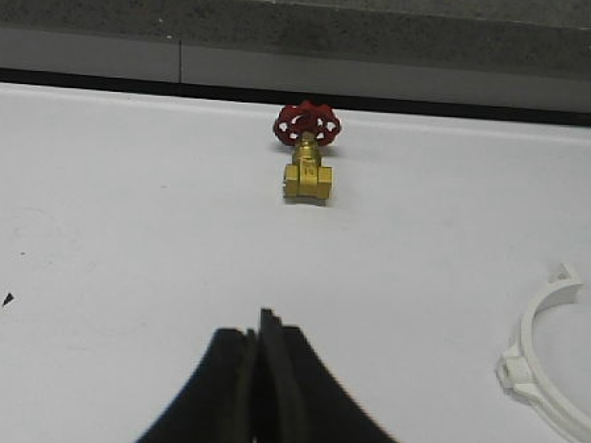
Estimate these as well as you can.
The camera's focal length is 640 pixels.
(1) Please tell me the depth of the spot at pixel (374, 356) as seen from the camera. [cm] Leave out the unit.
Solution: 39.2
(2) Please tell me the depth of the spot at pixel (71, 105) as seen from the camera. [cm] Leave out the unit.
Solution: 53.1
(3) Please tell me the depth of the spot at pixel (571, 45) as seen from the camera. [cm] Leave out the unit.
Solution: 52.3
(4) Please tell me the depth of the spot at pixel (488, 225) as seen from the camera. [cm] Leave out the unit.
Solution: 48.7
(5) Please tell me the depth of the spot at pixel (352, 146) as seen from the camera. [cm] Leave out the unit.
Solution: 53.6
